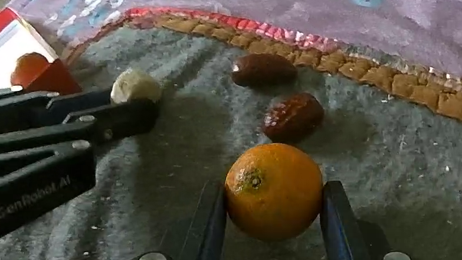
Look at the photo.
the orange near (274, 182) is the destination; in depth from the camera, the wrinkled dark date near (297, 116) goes closer
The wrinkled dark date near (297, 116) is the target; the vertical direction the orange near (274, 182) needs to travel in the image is up.
